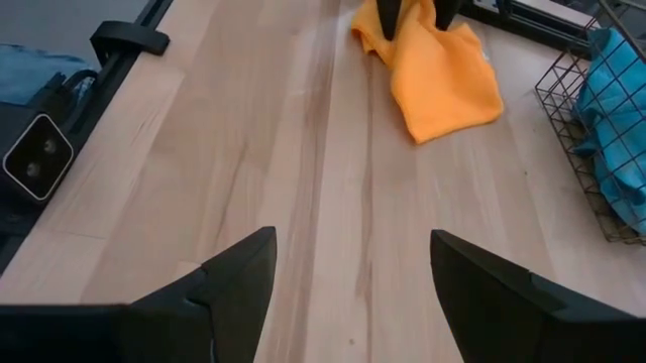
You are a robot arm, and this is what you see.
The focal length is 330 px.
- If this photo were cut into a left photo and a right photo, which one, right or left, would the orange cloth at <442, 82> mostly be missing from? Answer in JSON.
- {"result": "left"}
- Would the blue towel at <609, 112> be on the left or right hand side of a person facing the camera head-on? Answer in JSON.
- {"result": "left"}
